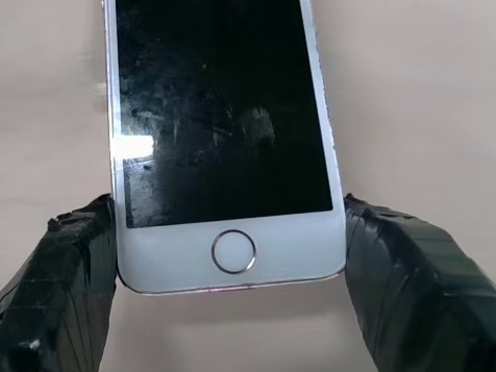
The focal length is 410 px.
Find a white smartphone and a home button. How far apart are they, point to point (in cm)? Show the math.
White smartphone: at (228, 197), depth ≈ 9.7 cm
Home button: at (232, 247), depth ≈ 9.5 cm
Gap in the image plane ≈ 1.2 cm
Depth gap = 9.7 − 9.5 = 0.2 cm
Distance = √(gap in the image plane² + depth gap²) = √(1.2² + 0.2²) = 1.2 cm
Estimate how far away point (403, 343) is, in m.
0.07
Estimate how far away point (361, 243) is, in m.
0.09
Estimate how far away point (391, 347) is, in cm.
7.3
